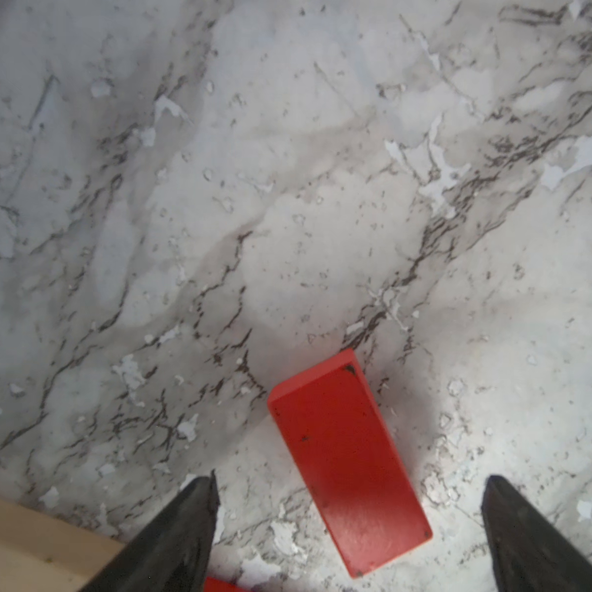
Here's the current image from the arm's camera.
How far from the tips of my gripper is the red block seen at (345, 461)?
0.7 cm.

